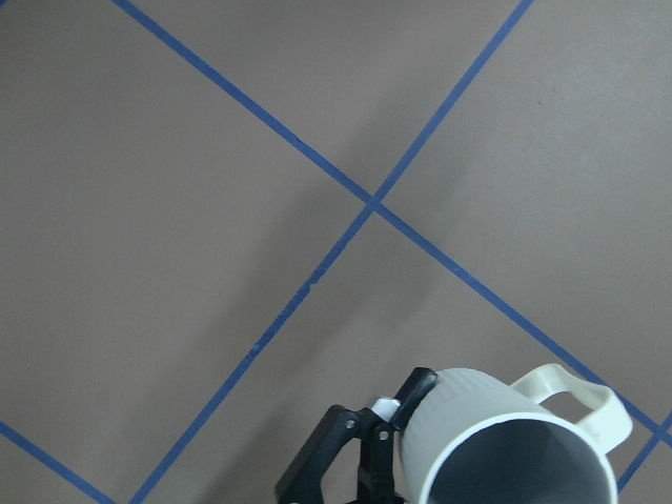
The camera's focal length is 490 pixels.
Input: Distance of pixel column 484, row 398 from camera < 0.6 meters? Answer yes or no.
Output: yes
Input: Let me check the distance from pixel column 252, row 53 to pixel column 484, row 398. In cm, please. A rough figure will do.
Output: Roughly 39 centimeters in a straight line.
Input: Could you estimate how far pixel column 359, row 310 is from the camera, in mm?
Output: Maybe 493 millimeters.
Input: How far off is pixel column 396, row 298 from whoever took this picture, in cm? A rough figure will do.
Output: The camera is 50 centimeters from pixel column 396, row 298.
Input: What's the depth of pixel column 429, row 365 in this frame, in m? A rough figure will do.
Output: 0.50 meters from the camera.
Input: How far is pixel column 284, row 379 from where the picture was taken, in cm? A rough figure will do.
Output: Roughly 49 centimeters.
